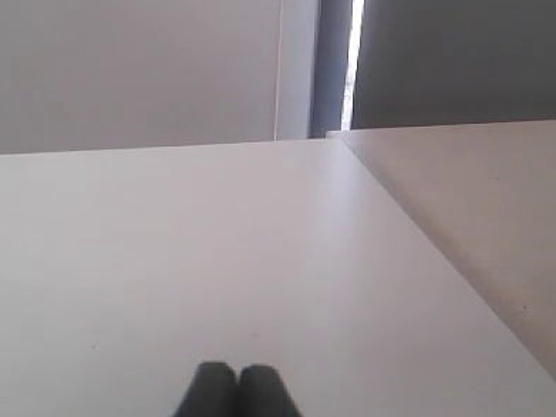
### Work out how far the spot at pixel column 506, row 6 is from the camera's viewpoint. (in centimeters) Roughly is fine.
106cm

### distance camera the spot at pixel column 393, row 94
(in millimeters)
1085mm

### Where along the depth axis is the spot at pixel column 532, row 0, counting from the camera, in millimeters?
1061mm

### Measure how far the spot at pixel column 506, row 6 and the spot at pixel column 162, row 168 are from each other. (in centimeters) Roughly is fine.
64cm

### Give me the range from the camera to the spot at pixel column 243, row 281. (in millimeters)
497mm

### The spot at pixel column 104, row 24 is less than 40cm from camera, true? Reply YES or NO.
NO

